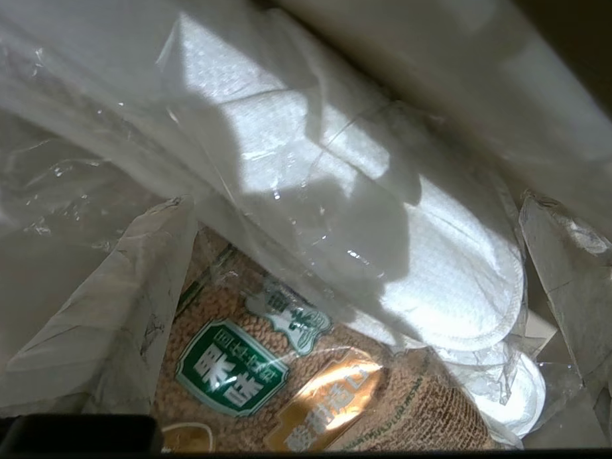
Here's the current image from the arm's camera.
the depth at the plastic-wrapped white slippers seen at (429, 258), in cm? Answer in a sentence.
Seen from the camera, the plastic-wrapped white slippers seen at (429, 258) lies at a depth of 16 cm.
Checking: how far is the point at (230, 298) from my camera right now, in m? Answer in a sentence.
Seen from the camera, the point at (230, 298) lies at a depth of 0.17 m.
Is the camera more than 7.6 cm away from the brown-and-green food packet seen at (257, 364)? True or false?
True
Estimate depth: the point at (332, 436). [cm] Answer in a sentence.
The point at (332, 436) sits 18 cm from the camera.
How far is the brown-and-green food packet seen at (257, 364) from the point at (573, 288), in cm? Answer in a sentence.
Taking depth into account, the brown-and-green food packet seen at (257, 364) and the point at (573, 288) are 11 cm apart.
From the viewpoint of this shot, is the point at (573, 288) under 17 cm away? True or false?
True
